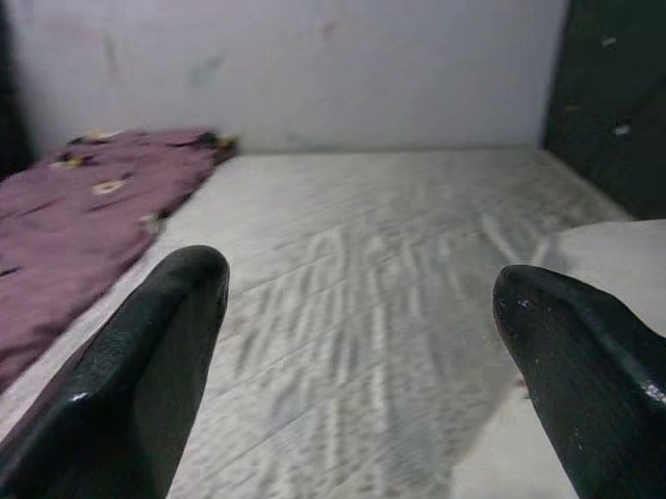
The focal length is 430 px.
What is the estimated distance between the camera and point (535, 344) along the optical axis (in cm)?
8.4

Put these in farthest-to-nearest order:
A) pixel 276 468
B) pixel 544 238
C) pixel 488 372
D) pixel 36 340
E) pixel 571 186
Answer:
pixel 571 186, pixel 544 238, pixel 36 340, pixel 488 372, pixel 276 468

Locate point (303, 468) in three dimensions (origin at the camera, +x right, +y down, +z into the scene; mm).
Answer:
(-37, 244, 471)

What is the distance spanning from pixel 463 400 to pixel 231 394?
0.999 feet

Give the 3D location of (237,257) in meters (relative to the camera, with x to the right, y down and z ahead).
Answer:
(-0.205, 0.017, 0.884)

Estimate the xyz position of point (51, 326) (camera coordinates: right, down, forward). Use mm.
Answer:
(-458, 125, 681)

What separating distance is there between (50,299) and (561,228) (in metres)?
1.017

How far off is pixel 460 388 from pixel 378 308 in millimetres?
201

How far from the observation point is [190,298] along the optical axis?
0.253 feet

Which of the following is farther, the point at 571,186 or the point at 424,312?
the point at 571,186

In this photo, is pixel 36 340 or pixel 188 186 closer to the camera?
pixel 36 340

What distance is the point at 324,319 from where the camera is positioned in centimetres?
69.5

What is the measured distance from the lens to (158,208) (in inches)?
41.51

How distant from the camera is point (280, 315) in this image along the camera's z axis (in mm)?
711

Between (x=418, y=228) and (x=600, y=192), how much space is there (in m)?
0.486

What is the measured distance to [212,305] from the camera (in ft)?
0.298

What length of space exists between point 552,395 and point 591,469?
0.013 metres

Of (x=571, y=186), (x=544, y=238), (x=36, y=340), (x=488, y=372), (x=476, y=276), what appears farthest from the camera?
(x=571, y=186)

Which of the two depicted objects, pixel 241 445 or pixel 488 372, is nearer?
pixel 241 445

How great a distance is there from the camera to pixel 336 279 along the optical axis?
0.798 meters

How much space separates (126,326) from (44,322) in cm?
75.8

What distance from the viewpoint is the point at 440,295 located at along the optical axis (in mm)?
740

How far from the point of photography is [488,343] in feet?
2.074
